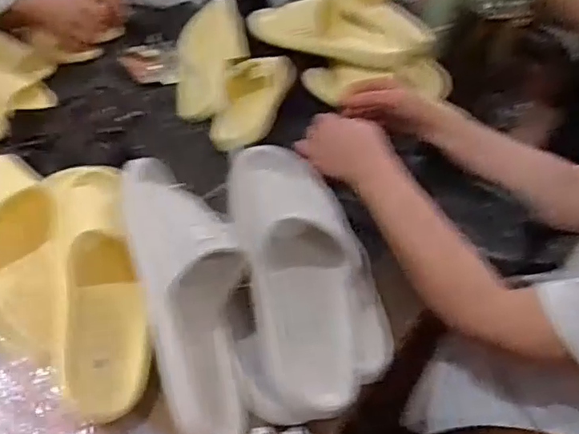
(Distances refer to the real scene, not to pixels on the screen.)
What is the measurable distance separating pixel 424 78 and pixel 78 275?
2.551 feet

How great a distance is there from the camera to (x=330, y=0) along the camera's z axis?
1083 millimetres

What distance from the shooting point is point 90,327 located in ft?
1.599

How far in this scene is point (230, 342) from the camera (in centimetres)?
53.9

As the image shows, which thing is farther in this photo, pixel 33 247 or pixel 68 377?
pixel 33 247

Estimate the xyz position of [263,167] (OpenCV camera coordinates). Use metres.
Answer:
(-0.031, -0.052, 0.643)

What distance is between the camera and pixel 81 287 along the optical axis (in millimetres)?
491

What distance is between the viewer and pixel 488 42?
1.235 metres

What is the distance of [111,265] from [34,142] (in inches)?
14.42

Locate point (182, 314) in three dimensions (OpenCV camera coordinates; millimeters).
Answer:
(-88, 79, 476)

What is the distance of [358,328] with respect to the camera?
602mm

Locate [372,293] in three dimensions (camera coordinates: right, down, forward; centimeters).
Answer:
(8.5, 8.4, 67.2)

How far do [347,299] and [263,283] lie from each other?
88mm

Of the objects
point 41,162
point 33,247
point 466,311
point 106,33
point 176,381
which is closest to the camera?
point 176,381

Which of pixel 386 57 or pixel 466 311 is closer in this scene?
pixel 466 311

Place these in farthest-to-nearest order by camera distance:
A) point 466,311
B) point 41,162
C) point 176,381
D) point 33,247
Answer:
1. point 41,162
2. point 466,311
3. point 33,247
4. point 176,381

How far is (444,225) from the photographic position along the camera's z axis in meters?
0.721

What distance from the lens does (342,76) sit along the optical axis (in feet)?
3.415

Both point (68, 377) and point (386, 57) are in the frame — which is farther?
point (386, 57)

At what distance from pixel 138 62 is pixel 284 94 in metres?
0.282

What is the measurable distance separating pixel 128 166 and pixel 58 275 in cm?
12.8

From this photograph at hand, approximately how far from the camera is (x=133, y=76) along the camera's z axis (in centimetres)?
106.4

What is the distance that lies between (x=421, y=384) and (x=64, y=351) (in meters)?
0.523
